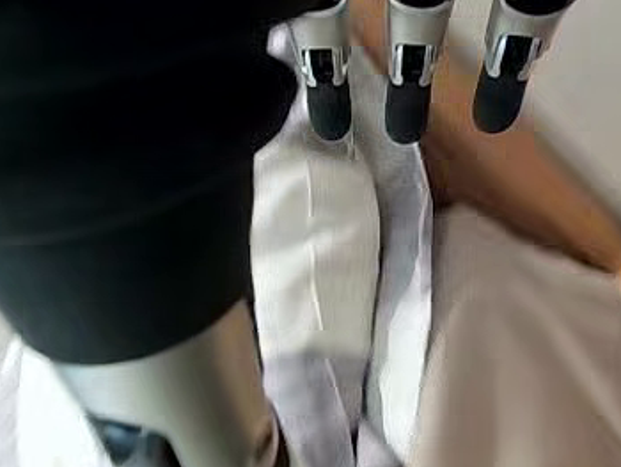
Estimate how far the surface at column 153, row 407 lies from the surface at column 272, row 126 in the physical scene. 4.9cm
Quick one: depth of the surface at column 396, row 311? 40.9cm
When you look at this picture and think about how far things are from the camera, which would you say is nearer, the surface at column 295, row 309 or the surface at column 272, row 126? the surface at column 272, row 126
How far is the surface at column 277, row 341 away from the surface at column 295, row 309? 2.5cm
I need to know: is the surface at column 355, row 405 nearer the camera than the surface at column 153, row 407 is? no
